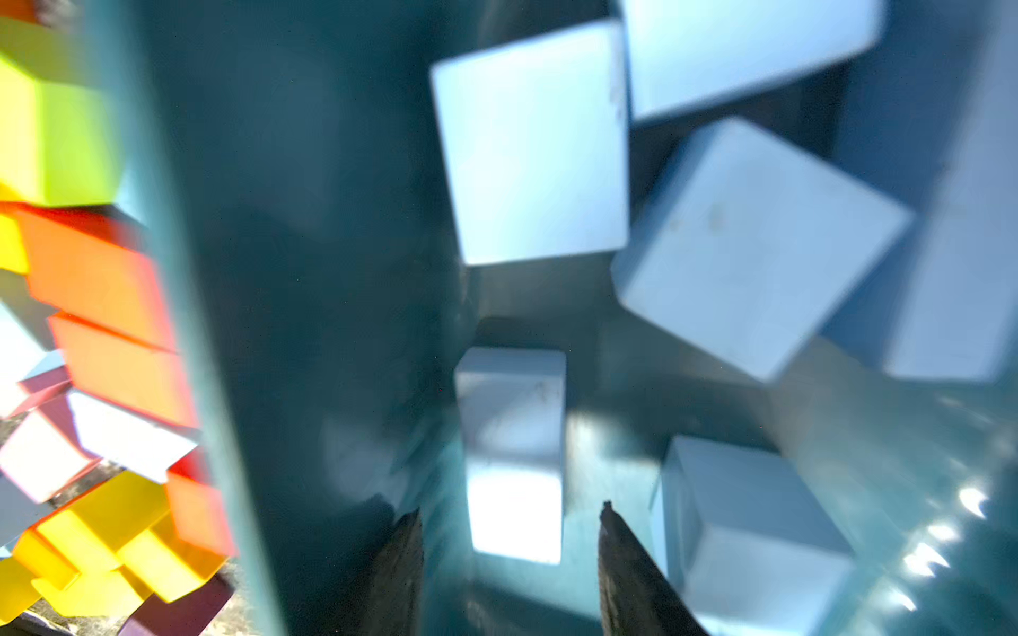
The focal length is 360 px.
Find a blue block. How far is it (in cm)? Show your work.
Location: (515, 451)
Edges: (508, 557), (511, 349)
Apparent size = √((511 − 508)² + (557 − 349)²) = 208 px
True size ≈ 6.1 cm
Depth = focal length × true size ÷ apparent size = 360 × 6.1 ÷ 208 = 10.6 cm
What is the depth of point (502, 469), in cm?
9.9
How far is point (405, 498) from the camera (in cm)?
8.9
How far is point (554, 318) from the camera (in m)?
0.098
